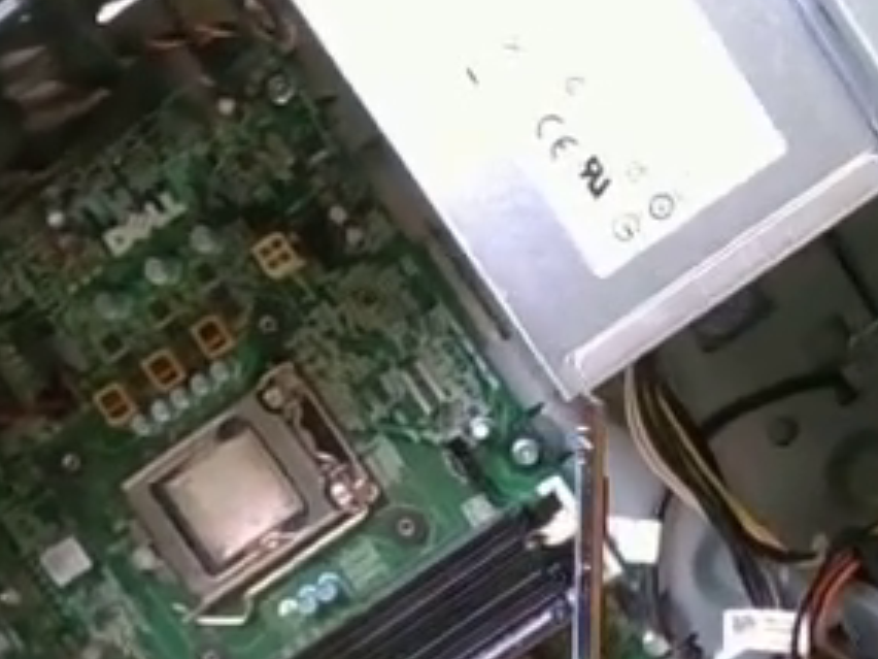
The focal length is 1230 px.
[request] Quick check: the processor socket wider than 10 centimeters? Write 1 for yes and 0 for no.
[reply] 0
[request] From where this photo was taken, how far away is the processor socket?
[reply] roughly 38 centimeters
